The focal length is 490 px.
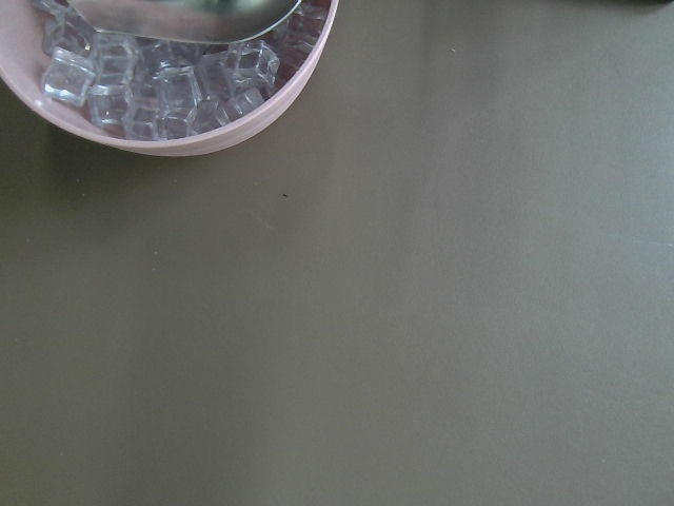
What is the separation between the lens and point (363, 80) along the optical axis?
358mm

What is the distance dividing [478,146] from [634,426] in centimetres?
21.9

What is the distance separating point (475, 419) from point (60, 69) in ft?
1.113

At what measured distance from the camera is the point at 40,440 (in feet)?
1.060

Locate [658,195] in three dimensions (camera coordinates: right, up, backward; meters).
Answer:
(0.230, 0.040, -0.348)

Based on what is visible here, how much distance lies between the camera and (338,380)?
1.082ft

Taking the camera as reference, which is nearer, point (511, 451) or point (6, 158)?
point (511, 451)

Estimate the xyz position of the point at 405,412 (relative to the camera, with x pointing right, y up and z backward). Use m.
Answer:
(0.045, -0.108, -0.327)

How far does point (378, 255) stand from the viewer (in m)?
0.341

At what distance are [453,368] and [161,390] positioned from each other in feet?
0.649

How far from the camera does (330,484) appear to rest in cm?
32.1

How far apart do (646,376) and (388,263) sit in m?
0.192

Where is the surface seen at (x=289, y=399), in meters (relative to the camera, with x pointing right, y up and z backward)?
(-0.033, -0.099, -0.328)

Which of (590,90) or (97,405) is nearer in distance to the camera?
(97,405)

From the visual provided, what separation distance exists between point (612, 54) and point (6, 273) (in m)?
0.465

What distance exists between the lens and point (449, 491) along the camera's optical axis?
1.053 ft

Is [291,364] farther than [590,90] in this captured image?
No

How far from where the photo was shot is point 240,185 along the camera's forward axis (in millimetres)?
347

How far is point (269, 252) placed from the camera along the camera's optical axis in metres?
0.341

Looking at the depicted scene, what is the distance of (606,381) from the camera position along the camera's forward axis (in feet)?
1.085

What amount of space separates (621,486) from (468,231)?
0.647ft
